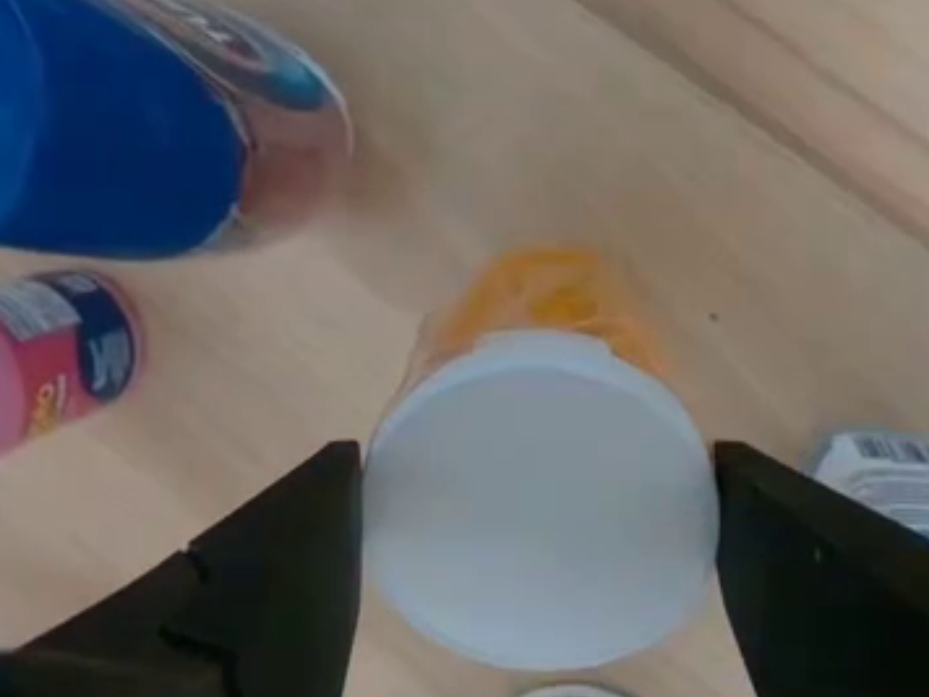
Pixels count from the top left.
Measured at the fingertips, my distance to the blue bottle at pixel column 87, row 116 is 3.1 in.
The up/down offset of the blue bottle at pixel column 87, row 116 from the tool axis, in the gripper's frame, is 1.7 in up.
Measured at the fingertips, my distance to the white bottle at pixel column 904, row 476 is 3.5 in.
